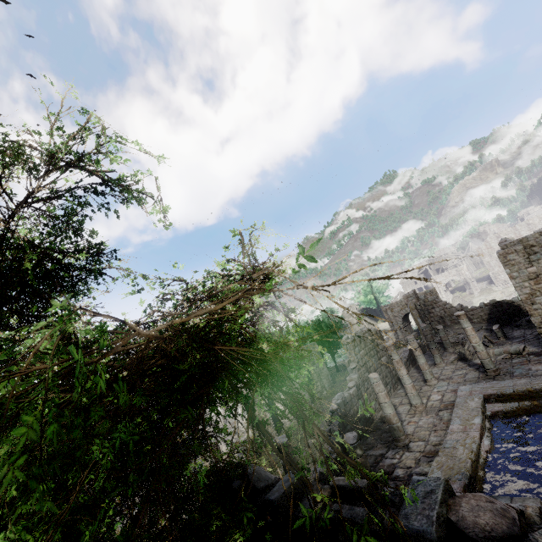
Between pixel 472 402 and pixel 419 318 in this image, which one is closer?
pixel 472 402

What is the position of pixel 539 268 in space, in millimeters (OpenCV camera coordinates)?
(16139, -178, 16266)

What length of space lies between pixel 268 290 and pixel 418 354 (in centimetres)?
2072

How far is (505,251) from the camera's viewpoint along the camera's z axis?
1691 cm

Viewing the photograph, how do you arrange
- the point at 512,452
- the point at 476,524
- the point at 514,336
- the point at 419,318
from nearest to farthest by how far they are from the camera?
1. the point at 476,524
2. the point at 512,452
3. the point at 514,336
4. the point at 419,318

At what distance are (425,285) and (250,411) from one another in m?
86.3

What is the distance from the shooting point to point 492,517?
9.25ft

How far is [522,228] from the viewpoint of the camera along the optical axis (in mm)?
52656

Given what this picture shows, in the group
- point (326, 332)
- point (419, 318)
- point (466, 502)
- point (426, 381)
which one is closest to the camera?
point (326, 332)

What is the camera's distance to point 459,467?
32.0 ft

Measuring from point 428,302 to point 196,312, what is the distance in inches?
1284

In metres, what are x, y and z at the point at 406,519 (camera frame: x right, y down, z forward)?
(1.55, 2.86, 3.12)

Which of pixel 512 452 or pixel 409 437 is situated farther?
pixel 409 437

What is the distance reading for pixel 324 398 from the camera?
100ft

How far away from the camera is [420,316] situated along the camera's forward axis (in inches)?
1139

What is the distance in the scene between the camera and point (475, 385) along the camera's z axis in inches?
588

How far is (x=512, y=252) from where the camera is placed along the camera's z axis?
1669 cm

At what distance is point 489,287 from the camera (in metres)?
56.6

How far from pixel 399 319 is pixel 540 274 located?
2528cm

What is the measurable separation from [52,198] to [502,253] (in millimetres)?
21981

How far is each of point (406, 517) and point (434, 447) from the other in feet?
38.3

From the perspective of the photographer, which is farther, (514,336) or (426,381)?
(514,336)

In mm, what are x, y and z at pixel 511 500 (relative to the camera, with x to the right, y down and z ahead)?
(6894, 6602, 7781)
